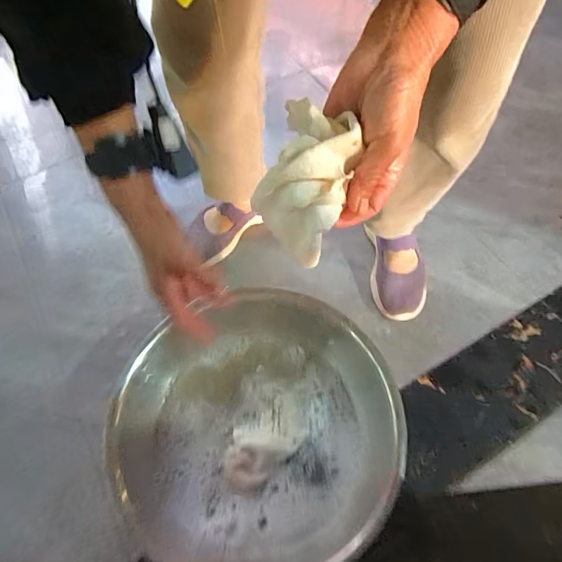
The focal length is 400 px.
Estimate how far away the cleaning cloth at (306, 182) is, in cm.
33.1
